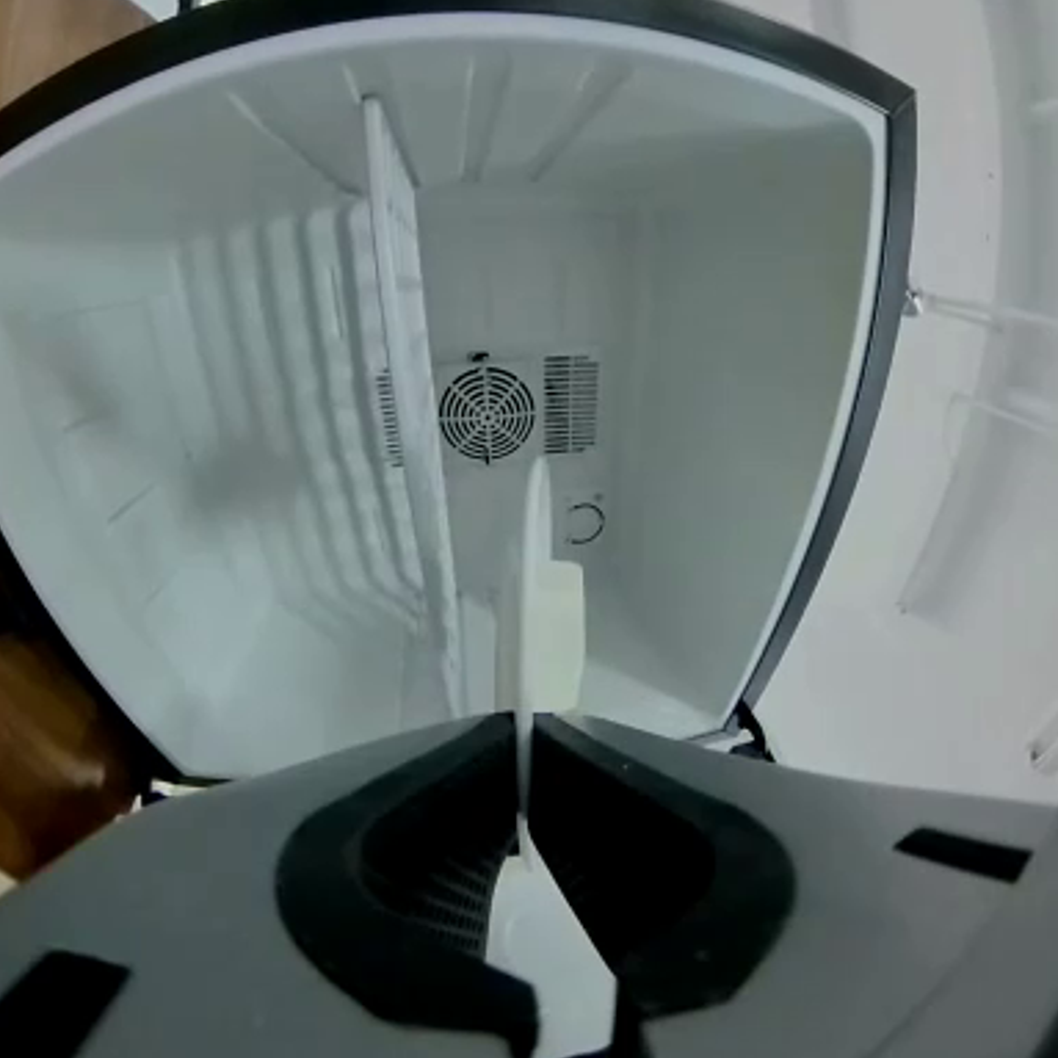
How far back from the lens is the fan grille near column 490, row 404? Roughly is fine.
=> 37 cm
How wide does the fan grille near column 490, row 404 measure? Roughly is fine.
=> 9 cm
